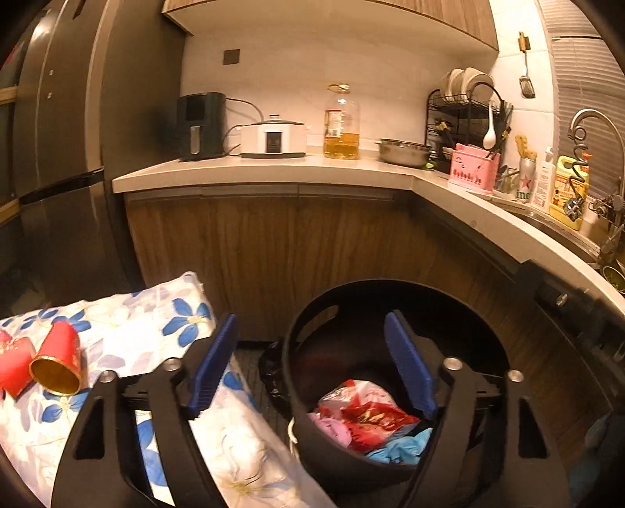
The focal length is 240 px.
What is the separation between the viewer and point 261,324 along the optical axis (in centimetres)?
89.9

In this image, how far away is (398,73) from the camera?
935mm

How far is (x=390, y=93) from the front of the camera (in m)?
0.993

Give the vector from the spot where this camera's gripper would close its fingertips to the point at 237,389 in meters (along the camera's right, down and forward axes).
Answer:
(-0.082, 0.115, 0.101)

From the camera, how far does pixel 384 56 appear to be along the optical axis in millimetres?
890

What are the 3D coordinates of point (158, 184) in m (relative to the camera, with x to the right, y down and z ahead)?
(-0.469, -0.219, 0.612)

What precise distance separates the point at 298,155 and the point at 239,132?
0.365m

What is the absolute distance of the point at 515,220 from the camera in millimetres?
311

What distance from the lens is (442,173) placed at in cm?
94.9

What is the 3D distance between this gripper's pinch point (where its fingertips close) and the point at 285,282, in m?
0.692

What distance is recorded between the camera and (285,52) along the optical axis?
2.870ft

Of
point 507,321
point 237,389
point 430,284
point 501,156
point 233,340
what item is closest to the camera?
point 233,340

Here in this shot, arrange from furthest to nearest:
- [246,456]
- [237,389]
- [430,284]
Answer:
[430,284], [237,389], [246,456]

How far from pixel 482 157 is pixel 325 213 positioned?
20.34 inches

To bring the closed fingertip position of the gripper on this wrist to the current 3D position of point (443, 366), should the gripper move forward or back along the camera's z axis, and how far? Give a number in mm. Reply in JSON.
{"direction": "back", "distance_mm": 59}

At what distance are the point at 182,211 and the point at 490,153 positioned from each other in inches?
37.17

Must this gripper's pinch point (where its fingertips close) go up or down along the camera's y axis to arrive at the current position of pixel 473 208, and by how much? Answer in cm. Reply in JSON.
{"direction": "up", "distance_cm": 12.5}

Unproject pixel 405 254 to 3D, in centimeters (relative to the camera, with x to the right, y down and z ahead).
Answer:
(31.1, -0.2, 75.2)

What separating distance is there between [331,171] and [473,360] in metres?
0.568

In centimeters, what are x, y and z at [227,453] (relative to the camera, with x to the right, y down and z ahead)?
(-7.6, 18.1, 15.6)

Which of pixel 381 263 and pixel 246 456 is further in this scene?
pixel 381 263

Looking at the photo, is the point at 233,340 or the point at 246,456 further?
the point at 246,456

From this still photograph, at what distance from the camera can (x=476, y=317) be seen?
226mm

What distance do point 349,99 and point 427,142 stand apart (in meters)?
0.543

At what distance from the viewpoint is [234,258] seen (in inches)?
29.91

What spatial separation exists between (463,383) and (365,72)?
1.327 metres

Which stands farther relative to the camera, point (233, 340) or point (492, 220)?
point (492, 220)
